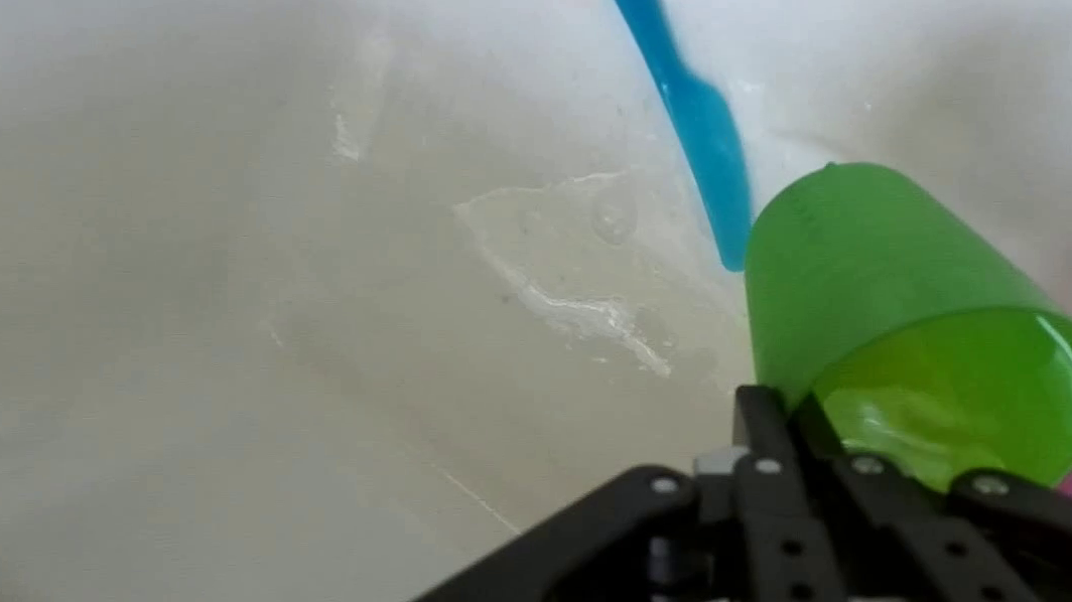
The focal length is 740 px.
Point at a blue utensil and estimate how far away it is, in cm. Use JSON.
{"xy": [695, 104], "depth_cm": 29.3}
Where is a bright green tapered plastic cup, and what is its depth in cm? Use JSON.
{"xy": [860, 345], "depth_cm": 14.9}
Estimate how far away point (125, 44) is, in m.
0.256
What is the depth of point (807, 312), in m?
0.168
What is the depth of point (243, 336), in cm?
36.8
